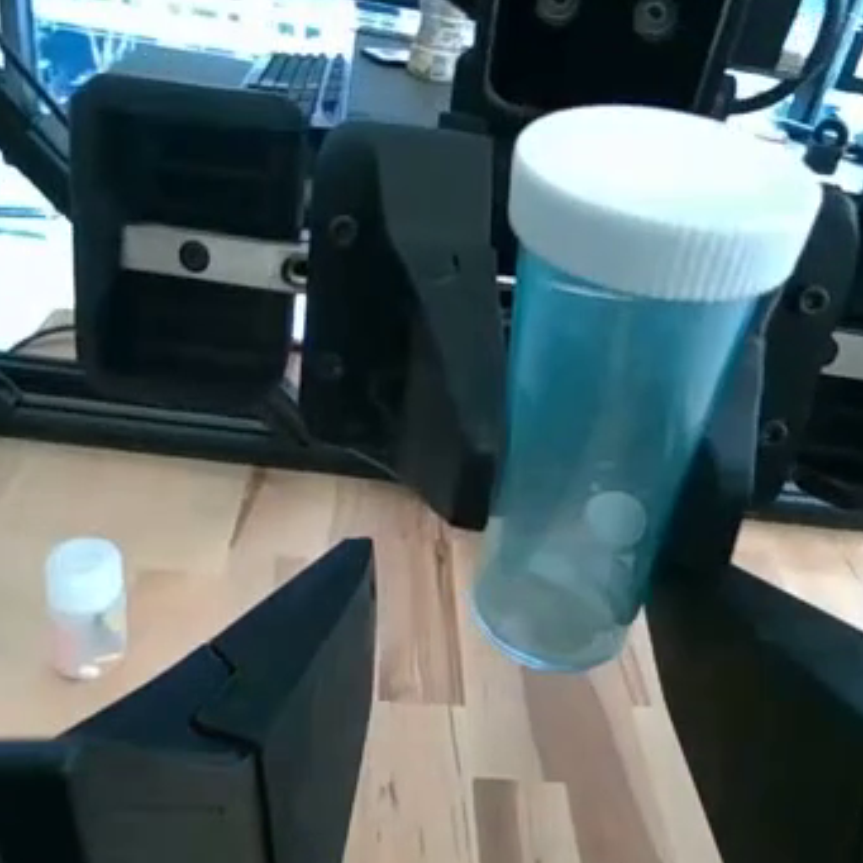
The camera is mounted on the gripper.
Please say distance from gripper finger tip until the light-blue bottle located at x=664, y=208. 5.3 cm.
